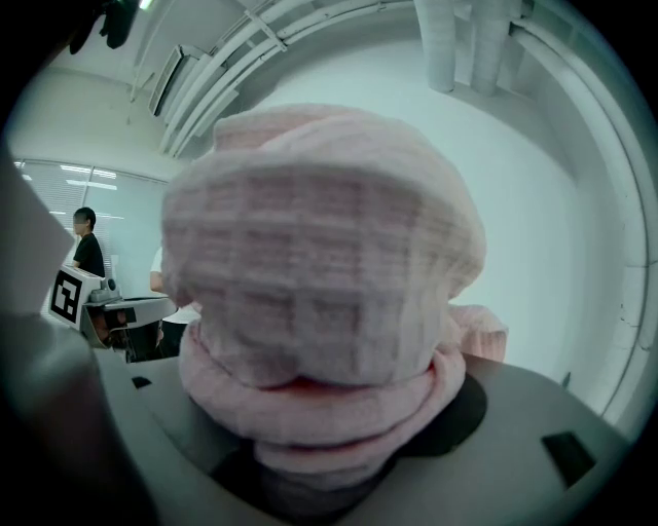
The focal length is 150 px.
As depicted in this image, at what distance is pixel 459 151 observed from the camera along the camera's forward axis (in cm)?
39.3
